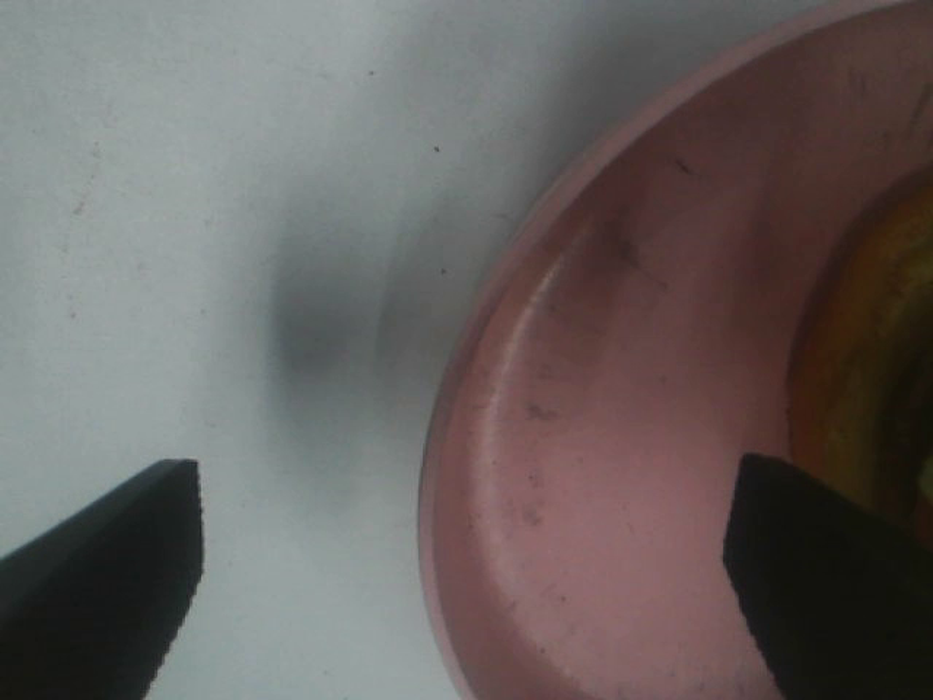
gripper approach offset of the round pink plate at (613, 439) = 3.3 cm
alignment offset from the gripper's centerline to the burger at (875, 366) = Right by 8.3 cm / up by 1.1 cm
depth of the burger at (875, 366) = 14.8 cm
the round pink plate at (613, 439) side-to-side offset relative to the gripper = Right by 3.1 cm
